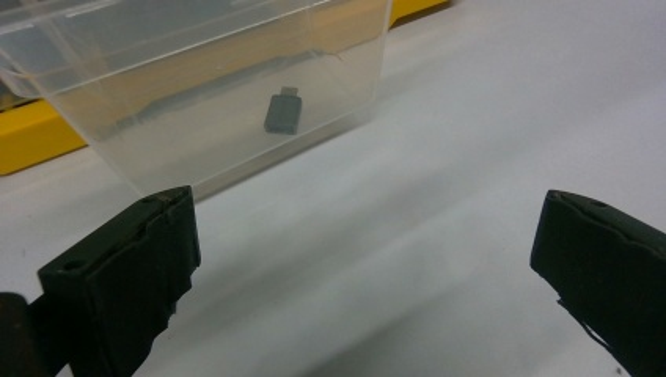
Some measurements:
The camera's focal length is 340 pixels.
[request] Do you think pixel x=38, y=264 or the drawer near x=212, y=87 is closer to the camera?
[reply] the drawer near x=212, y=87
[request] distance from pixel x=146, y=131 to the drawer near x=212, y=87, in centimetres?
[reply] 2.7 centimetres
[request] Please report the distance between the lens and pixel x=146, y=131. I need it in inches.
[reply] 4.5 inches
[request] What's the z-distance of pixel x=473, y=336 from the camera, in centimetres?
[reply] 13.2 centimetres
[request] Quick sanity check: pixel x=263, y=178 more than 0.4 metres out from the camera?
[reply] no
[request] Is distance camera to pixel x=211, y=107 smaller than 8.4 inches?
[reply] yes
